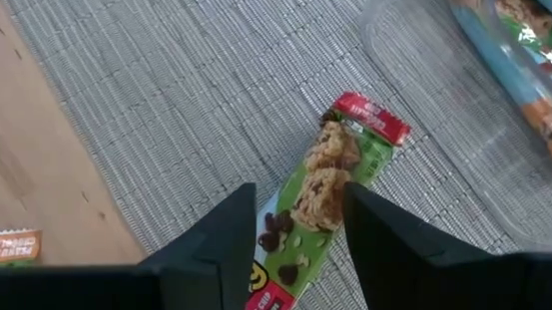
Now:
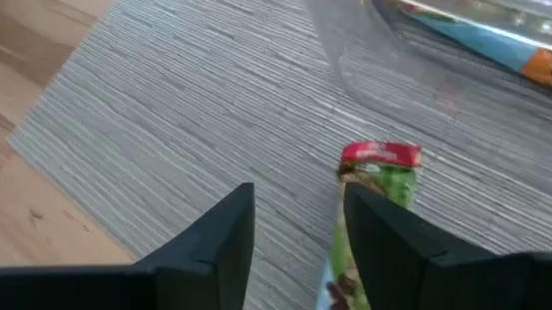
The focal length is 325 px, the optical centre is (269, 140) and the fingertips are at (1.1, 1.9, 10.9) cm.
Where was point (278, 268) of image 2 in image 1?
[220, 184]
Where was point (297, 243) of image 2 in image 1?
[250, 167]
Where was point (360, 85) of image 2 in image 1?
[379, 46]
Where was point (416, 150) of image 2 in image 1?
[405, 130]
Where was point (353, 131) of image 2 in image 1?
[352, 86]
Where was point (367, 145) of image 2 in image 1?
[363, 103]
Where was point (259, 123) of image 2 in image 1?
[264, 34]
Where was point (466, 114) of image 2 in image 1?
[459, 120]
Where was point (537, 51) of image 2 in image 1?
[538, 100]
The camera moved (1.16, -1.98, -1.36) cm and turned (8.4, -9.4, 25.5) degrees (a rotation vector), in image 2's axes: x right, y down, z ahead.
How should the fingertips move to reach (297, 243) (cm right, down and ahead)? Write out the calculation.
Match in image 1: (250, 167)
Lens distortion: small
Without the rotation = (250, 167) rotated by (-8.4, 9.4, -25.5) degrees = (327, 209)
Shift in y = 209 - 243 = -34 px
Pixels from centre = 209 - 140 = 69 px
Depth = (focal length * move down - pixels from centre * move ahead) / shift = (325 * (-1.98) - 69 * (-1.36)) / (-34) = (-643.5 - (-93.84)) / (-34) = -549.66 / (-34) = 16.2 cm
Right of the camera = (x - centre x) * depth / focal length = (297 - 269) * 16.2 / 325 = 1.4 cm
Down from the camera = (y - centre y) * depth / focal length = (243 - 140) * 16.2 / 325 = 5.1 cm
From the fingertips = (right, down, depth) - fingertips = (1.4, 5.1, 16.2) - (1.1, 1.9, 10.9) = (0.3, 3.2, 5.3) cm
Between the fingers? no
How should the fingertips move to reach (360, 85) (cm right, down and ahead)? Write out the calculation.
Match in image 1: (379, 46)
Lens distortion: small
Without the rotation = (379, 46) rotated by (-8.4, 9.4, -25.5) degrees = (391, 40)
Shift in y = 40 - 85 = -45 px
Pixels from centre = 40 - 140 = -100 px
Depth = (focal length * move down - pixels from centre * move ahead) / shift = (325 * (-1.98) - (-100) * (-1.36)) / (-45) = (-643.5 - 136) / (-45) = -779.5 / (-45) = 17.3 cm
Right of the camera = (x - centre x) * depth / focal length = (360 - 269) * 17.3 / 325 = 4.8 cm
Down from the camera = (y - centre y) * depth / focal length = (85 - 140) * 17.3 / 325 = -2.9 cm
From the fingertips = (right, down, depth) - fingertips = (4.8, -2.9, 17.3) - (1.1, 1.9, 10.9) = (3.7, -4.8, 6.4) cm
Between the fingers? no
